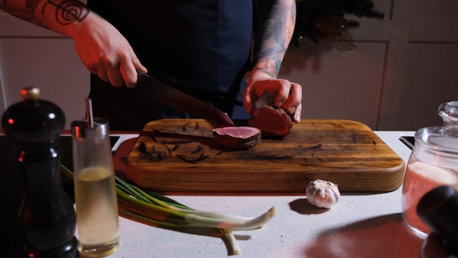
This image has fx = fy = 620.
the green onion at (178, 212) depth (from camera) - 88 cm
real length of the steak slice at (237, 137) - 8 cm
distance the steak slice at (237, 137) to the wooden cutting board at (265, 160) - 7 cm
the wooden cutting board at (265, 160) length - 46 cm
